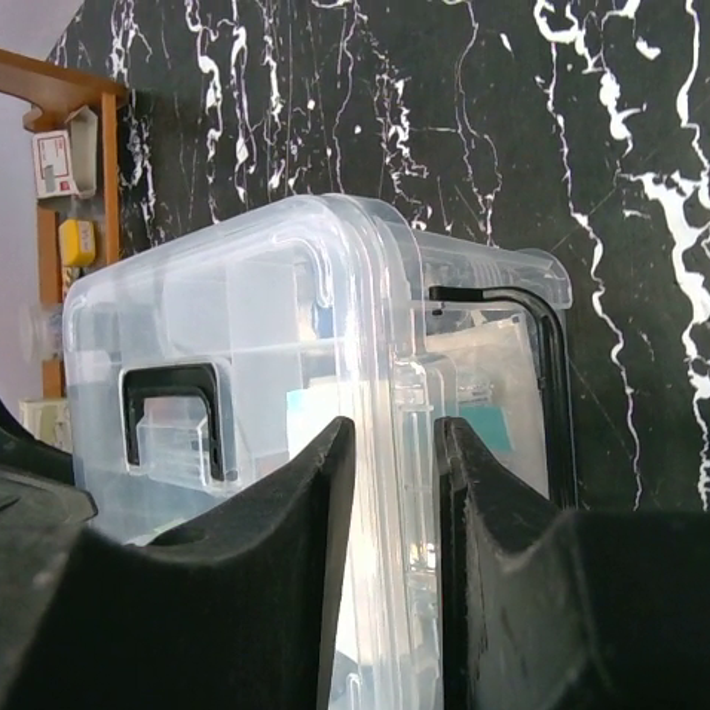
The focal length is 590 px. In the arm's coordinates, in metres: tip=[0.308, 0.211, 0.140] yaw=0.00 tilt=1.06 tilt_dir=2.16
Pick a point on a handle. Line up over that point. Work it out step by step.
Handle: at (180, 379)
Where the gripper would land: (421, 423)
Offset right in the image ≈ -0.099 m
Offset up in the image ≈ 0.006 m
Image right, in the arm's axes = (cos(yaw), sin(yaw)) = (cos(0.00), sin(0.00)) = (1.000, 0.000)
Image up, in the arm's axes = (-sin(yaw), cos(yaw)) = (0.000, 1.000)
Move = offset right × image right + offset up × image up = -0.099 × (1.000, 0.000) + 0.006 × (0.000, 1.000) = (-0.099, 0.006) m
Target = tip + move = (0.308, 0.211) + (-0.099, 0.006) = (0.209, 0.217) m
Length of the move = √((-0.099)² + 0.006²) = 0.099 m
Lined up before the move (within 0.02 m)? 0.099 ≥ 0.02, so no
